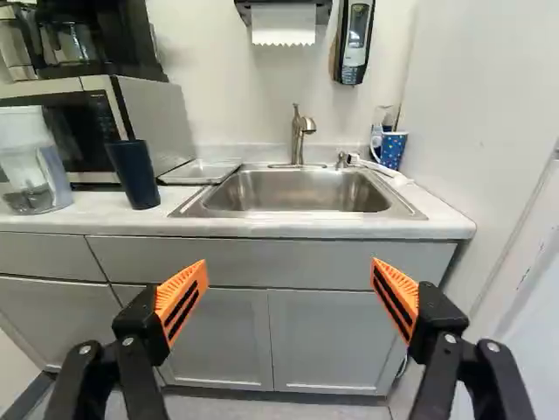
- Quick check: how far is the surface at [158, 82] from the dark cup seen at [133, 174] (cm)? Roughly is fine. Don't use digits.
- forty-two centimetres
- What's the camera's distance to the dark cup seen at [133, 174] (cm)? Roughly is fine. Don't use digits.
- fifty centimetres
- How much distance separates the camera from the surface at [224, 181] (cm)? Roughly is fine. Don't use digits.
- seventy-five centimetres
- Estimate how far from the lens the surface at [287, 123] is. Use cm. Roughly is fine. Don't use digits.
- ninety-five centimetres
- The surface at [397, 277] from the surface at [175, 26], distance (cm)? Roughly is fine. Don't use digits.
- one hundred fourteen centimetres
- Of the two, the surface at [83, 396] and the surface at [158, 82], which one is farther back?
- the surface at [158, 82]
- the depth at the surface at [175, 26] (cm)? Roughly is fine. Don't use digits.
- seventy-nine centimetres
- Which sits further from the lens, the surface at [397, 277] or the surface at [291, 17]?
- the surface at [291, 17]
